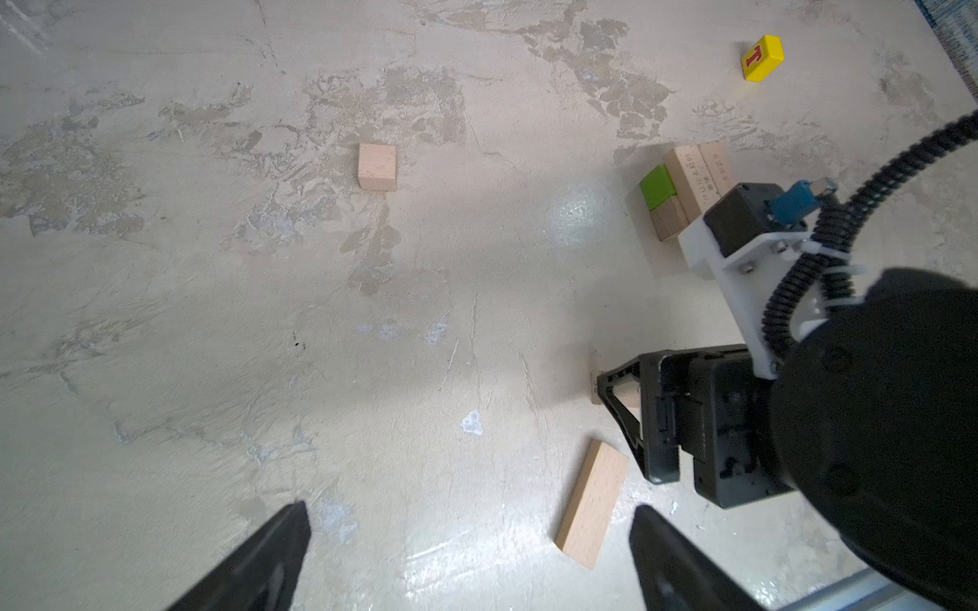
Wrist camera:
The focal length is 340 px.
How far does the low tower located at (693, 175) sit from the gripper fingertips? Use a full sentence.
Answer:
The straight-line distance between the gripper tips and the low tower located at (693, 175) is 30.9 cm.
